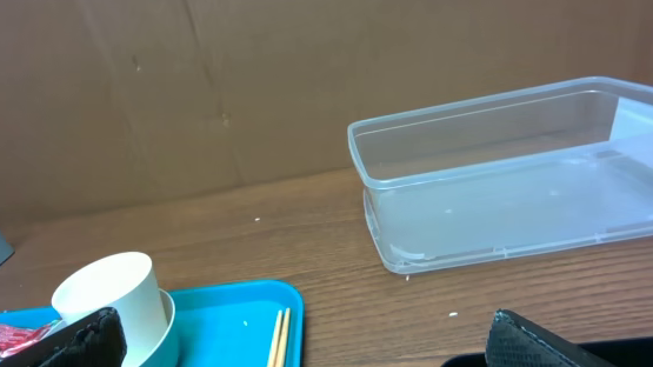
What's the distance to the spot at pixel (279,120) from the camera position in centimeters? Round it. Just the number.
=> 60
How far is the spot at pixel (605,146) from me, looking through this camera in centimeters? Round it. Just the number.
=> 32
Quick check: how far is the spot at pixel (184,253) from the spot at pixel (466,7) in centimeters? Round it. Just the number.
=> 50
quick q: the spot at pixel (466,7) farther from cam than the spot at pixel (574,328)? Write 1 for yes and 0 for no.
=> 1
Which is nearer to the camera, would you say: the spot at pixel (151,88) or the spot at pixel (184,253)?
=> spot at pixel (184,253)
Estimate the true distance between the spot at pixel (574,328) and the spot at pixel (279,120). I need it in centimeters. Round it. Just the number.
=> 45
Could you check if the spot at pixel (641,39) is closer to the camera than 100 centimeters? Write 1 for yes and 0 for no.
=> 1
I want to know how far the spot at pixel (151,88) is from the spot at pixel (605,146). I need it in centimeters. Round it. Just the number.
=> 56
